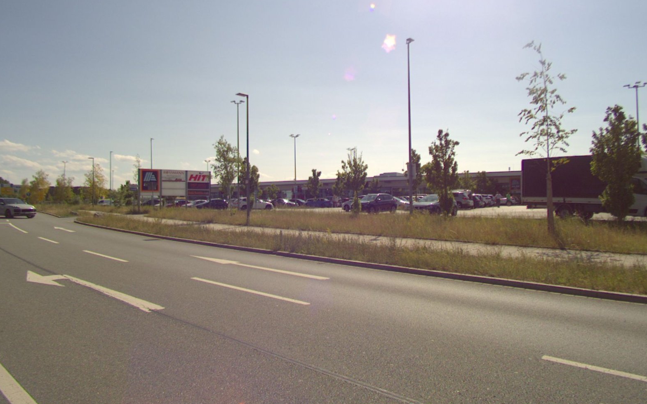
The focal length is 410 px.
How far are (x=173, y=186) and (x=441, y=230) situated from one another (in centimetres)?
3497

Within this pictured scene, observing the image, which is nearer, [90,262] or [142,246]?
[90,262]

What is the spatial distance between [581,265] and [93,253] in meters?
12.2

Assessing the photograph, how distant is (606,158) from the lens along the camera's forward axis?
18.9 metres

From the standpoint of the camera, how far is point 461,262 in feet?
33.7

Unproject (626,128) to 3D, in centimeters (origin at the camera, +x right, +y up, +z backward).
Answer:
(1305, 308, -1839)

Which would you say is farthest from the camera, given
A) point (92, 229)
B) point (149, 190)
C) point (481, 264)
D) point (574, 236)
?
point (149, 190)

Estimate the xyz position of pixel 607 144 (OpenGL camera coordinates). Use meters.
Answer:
(12.64, 2.49, -19.01)

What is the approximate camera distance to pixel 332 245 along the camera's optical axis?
40.0 ft

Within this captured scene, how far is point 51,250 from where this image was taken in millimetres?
11931

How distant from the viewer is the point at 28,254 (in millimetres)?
10955

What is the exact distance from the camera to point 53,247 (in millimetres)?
12719

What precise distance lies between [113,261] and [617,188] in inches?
777

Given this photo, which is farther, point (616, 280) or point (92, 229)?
point (92, 229)

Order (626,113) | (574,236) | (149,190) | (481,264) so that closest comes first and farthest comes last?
(481,264) < (574,236) < (626,113) < (149,190)

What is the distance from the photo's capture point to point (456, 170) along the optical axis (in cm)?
2318

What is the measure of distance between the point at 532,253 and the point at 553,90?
6.64m

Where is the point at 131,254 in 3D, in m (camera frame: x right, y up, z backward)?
(-5.51, -1.45, -11.54)

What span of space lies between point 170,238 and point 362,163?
14.6m

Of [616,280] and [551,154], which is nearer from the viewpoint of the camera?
[616,280]

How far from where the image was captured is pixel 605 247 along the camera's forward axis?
12.3 metres

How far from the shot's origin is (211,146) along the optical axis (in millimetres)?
27184

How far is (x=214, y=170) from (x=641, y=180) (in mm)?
22955
